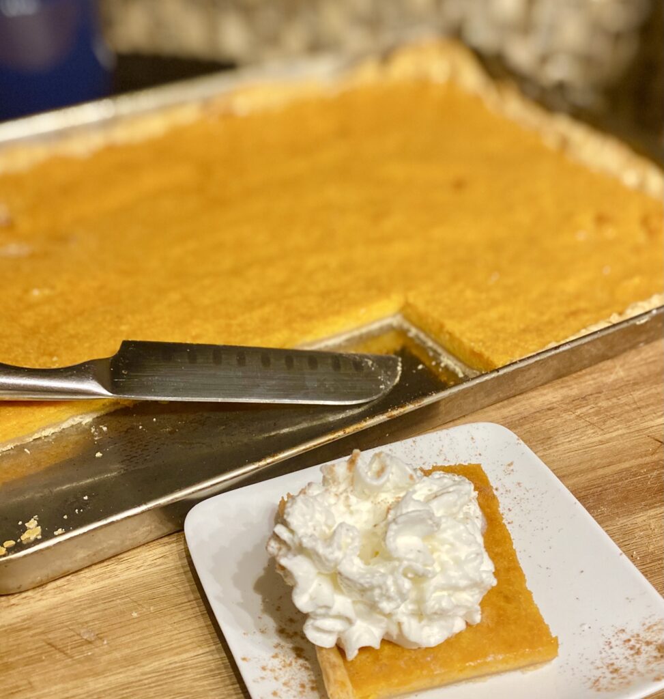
[request] How far off is the whipped cream swirl from whoever took this picture?
Options: 20 cm | 11 cm | 38 cm | 6 cm
[reply] 38 cm
[request] What's the depth to the surface at (518, 533)?
Options: 89 cm | 42 cm
[reply] 42 cm
[request] Quick check: how far is the whipped cream swirl located at (384, 555) from the surface at (518, 533)?
Options: 7 cm | 4 cm
[reply] 7 cm
[request] If I'm looking through this camera, how far away is the surface at (138, 462)?
Options: 144 cm | 99 cm | 68 cm | 47 cm
[reply] 47 cm
[request] Say how far the surface at (7, 412) is from the surface at (138, 462).
Options: 1 cm | 4 cm | 6 cm | 2 cm
[reply] 6 cm
[request] From this vantage point, how far off is the surface at (7, 412)?
Options: 204 cm | 100 cm | 49 cm | 24 cm
[reply] 49 cm
[request] Can you tell how far the surface at (183, 576) is from the camera?
Options: 16 cm | 10 cm | 43 cm | 26 cm
[reply] 43 cm
